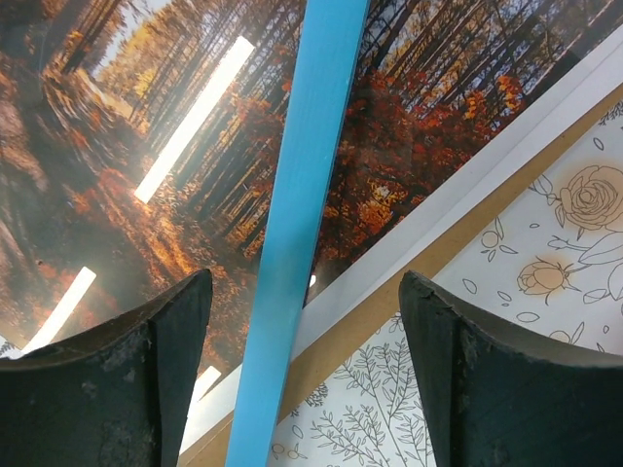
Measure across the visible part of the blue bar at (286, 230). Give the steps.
Real size ≈ 2.0 cm
Endpoints: (267, 227), (317, 237)
Apparent size = √((317 − 267)² + (237 − 227)²) = 51 px
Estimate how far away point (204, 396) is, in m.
0.206
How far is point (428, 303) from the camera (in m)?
0.114
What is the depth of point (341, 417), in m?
0.204
